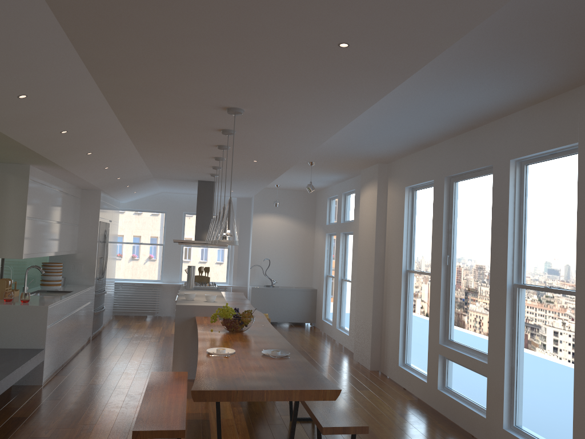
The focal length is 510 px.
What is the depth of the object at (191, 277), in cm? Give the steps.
Edges: (190, 265), (190, 289)
Real span ≈ 36.4 cm
Span in the image = 289 - 265 = 24 px
Depth = focal length × real span / span in the image = 510 × 36.4 / 24 = 773.5 cm
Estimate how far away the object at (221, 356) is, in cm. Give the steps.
Edges: (209, 355), (229, 356)
Real span ≈ 15.0 cm
Span in the image = √((229 - 209)² + (356 - 355)²) = 20 px
Depth = focal length × real span / span in the image = 510 × 15.0 / 20 = 382.5 cm
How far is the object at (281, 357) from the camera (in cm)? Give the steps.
Edges: (270, 357), (289, 357)
Real span ≈ 14.1 cm
Span in the image = 289 - 270 = 19 px
Depth = focal length × real span / span in the image = 510 × 14.1 / 19 = 378.5 cm
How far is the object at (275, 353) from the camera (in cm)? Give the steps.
Edges: (261, 353), (289, 353)
Real span ≈ 21.8 cm
Span in the image = 289 - 261 = 28 px
Depth = focal length × real span / span in the image = 510 × 21.8 / 28 = 397.1 cm
